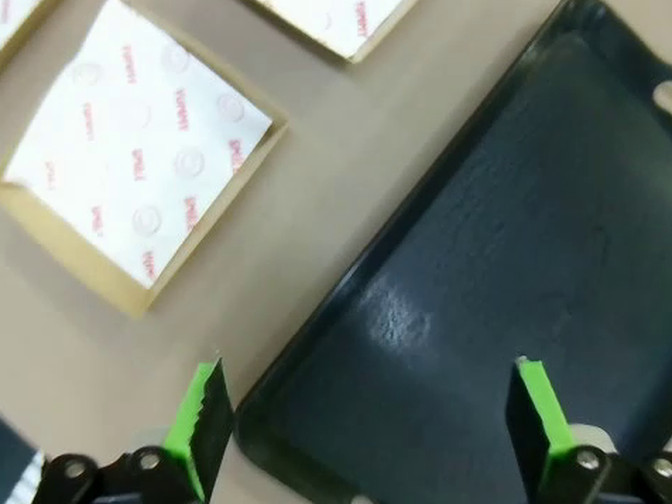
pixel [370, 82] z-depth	31.2 cm
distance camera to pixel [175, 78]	28.5 cm
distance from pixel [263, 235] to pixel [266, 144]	5.5 cm
